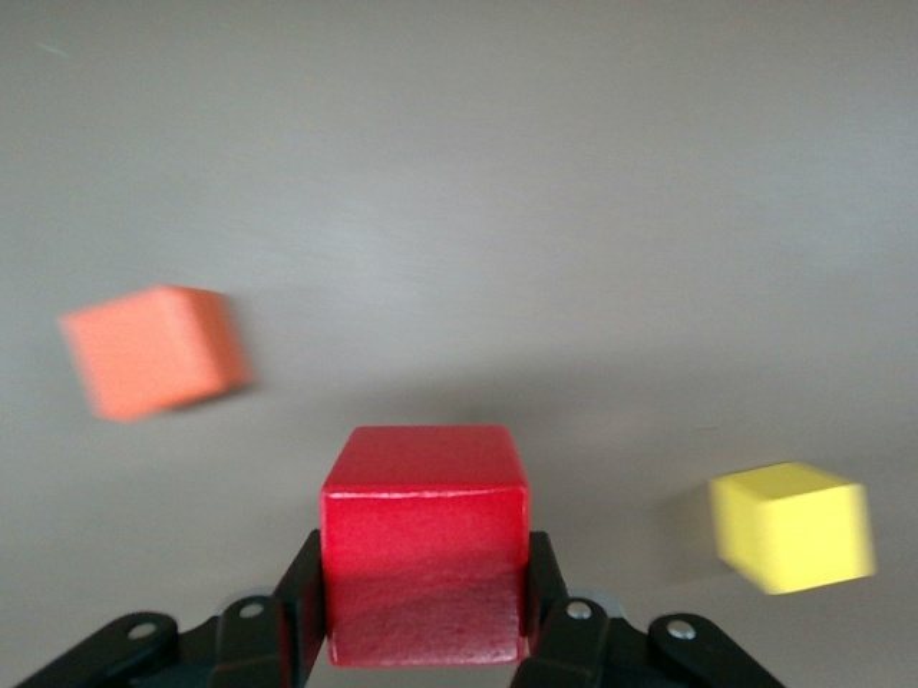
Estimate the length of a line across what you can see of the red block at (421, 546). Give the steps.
Actual size ≈ 4.9 cm
Edge pixels: (322, 546), (528, 546)
Size in the image = 528 - 322 = 206 px
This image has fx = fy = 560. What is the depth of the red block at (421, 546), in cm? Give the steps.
Depth = focal length × actual size / size in the image = 560 × 4.9 / 206 = 13.3 cm
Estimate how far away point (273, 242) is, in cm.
29.3
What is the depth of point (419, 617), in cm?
13.2
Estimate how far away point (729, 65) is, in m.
0.307
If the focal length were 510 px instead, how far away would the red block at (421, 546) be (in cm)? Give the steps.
Depth = focal length × actual size / size in the image = 510 × 4.9 / 206 = 12.1 cm
